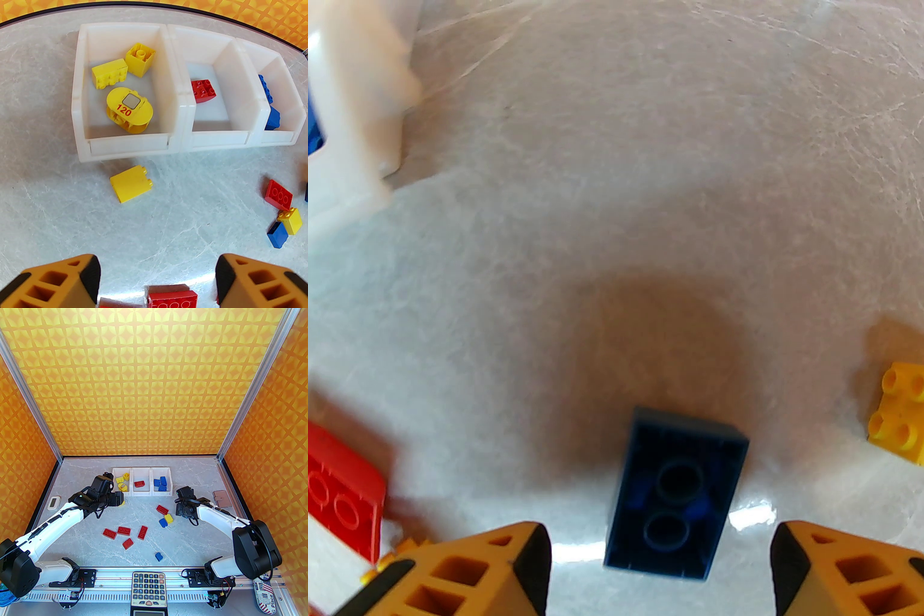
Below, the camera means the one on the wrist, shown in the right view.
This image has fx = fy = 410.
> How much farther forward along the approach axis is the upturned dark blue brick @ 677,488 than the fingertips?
Roughly 1.5 centimetres.
